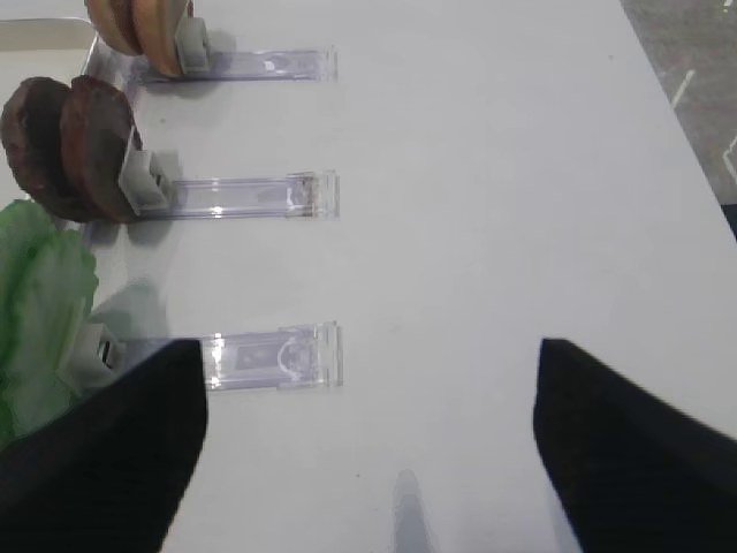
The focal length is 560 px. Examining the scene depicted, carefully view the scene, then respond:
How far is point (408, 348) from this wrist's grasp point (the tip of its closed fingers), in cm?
22.4

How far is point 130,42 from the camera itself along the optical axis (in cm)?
42.9

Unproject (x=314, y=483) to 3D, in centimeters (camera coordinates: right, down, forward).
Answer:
(-3.0, 12.0, 30.2)

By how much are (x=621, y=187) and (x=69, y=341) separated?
0.368 metres

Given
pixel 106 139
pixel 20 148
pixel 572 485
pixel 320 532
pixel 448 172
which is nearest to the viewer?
pixel 572 485

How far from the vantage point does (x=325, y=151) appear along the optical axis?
0.433m

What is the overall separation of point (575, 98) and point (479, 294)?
0.679ft

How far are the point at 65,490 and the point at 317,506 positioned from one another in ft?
0.817

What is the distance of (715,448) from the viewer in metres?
0.076

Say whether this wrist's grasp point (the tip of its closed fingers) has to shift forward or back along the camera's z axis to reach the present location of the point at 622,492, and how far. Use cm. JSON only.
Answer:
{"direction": "back", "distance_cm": 3.7}

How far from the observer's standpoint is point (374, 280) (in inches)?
14.57

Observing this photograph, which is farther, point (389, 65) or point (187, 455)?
point (389, 65)

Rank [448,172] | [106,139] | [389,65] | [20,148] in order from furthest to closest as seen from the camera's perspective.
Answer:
[389,65], [448,172], [106,139], [20,148]

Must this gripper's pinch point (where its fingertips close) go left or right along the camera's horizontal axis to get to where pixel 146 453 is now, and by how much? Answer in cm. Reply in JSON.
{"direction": "left", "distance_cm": 3.7}

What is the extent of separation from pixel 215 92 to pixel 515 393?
1.098ft

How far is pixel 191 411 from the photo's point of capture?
0.367ft

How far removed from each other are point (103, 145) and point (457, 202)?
235 millimetres

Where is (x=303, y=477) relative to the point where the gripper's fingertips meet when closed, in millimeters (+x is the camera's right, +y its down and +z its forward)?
(-36, 92, 181)

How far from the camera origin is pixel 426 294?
0.365 metres

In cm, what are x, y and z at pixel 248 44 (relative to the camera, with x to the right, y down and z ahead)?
(-11.0, -19.1, 50.3)

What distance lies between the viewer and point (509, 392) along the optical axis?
328mm

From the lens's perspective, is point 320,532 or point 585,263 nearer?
point 320,532

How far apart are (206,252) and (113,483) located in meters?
0.313

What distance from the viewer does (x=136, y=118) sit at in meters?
0.454

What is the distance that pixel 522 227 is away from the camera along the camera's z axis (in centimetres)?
39.2

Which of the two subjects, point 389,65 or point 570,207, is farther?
point 389,65

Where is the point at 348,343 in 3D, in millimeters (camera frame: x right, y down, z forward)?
(-14, 52, 346)
